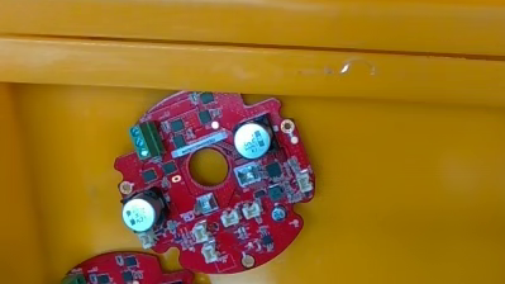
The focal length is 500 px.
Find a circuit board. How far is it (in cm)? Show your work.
Location: (266, 161)
Endpoints: (123, 178), (313, 188)
Apparent size = √((313 - 123)² + (188 - 178)²) = 190 px
True size ≈ 9.2 cm
Distance = focal length · true size / apparent size = 500 · 9.2 / 190 = 24.2 cm
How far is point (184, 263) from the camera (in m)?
0.253
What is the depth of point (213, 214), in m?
0.243
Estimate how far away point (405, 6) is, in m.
0.154
